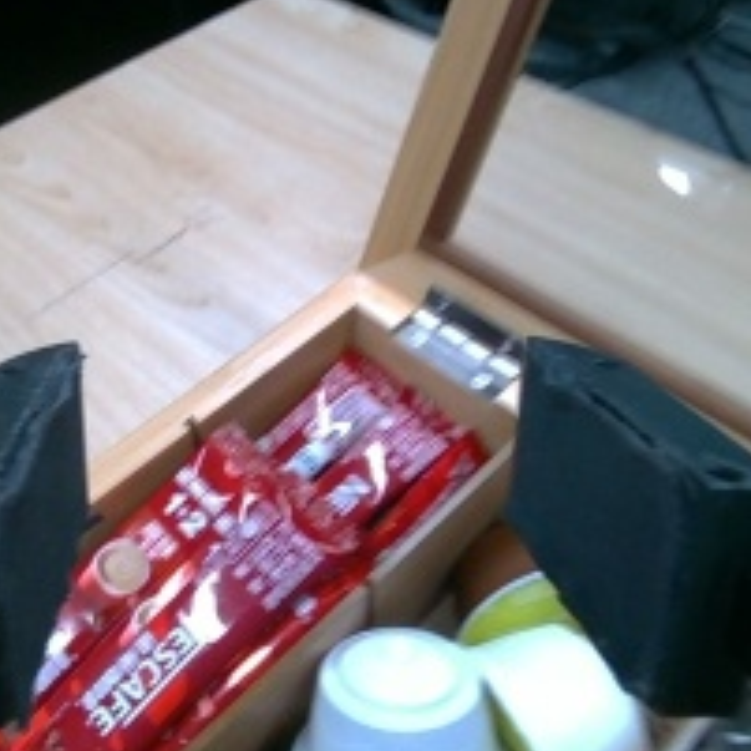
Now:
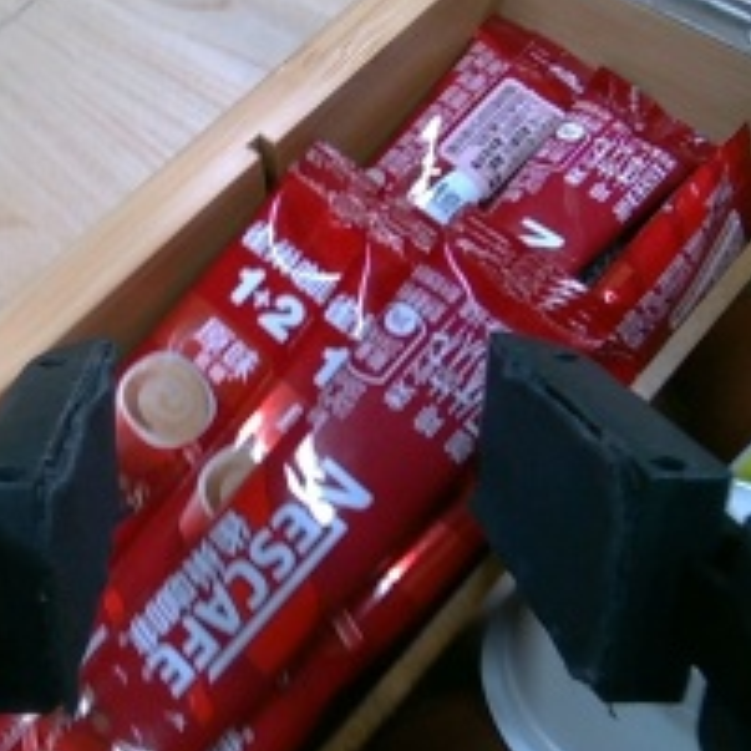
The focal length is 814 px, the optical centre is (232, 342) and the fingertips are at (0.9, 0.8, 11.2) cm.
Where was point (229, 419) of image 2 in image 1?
[155, 580]
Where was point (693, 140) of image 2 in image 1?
[453, 433]
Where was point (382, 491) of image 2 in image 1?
[229, 623]
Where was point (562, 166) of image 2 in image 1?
[377, 444]
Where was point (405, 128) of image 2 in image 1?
[287, 413]
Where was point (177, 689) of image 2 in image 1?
[104, 732]
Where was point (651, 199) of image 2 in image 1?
[423, 468]
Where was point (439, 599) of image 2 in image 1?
[262, 693]
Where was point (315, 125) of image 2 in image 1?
[226, 412]
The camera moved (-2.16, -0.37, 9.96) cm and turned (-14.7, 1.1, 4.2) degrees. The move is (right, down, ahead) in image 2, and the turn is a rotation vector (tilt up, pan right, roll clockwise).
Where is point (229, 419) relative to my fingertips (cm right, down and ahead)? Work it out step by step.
Same point in image 1: (155, 580)
Lens distortion: small
Corrected for the turn = (155, 580) rotated by (14.7, -1.1, -4.2) degrees = (152, 370)
Parallax in x = 152 - 229 = -77 px
Pixels from centre = 152 - 232 = -80 px
Depth = (focal length * move right - pixels from centre * move ahead) / parallax = (814 * (-2.16) - (-80) * 9.96) / (-77) = (-1758.24 - (-796.8)) / (-77) = -961.44 / (-77) = 12.5 cm
Right of the camera = (x - centre x) * depth / focal length = (229 - 232) * 12.5 / 814 = 0.0 cm
Down from the camera = (y - centre y) * depth / focal length = (419 - 342) * 12.5 / 814 = 1.2 cm
Offset = (right, down, depth) - fingertips = (0.0, 1.2, 12.5) - (0.9, 0.8, 11.2) = (-0.9, 0.4, 1.3) cm
Between the fingers? maybe
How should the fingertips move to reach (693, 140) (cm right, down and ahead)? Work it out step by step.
Same point in image 1: (453, 433)
Lens distortion: small
Corrected for the turn = (453, 433) rotated by (14.7, -1.1, -4.2) degrees = (436, 207)
Parallax in x = 436 - 693 = -257 px
Pixels from centre = 436 - 232 = 204 px
Depth = (focal length * move right - pixels from centre * move ahead) / parallax = (814 * (-2.16) - 204 * 9.96) / (-257) = (-1758.24 - 2031.84) / (-257) = -3790.08 / (-257) = 14.7 cm
Right of the camera = (x - centre x) * depth / focal length = (693 - 232) * 14.7 / 814 = 8.3 cm
Down from the camera = (y - centre y) * depth / focal length = (140 - 342) * 14.7 / 814 = -3.6 cm
Offset = (right, down, depth) - fingertips = (8.3, -3.6, 14.7) - (0.9, 0.8, 11.2) = (7.4, -4.4, 3.5) cm
Between the fingers? no
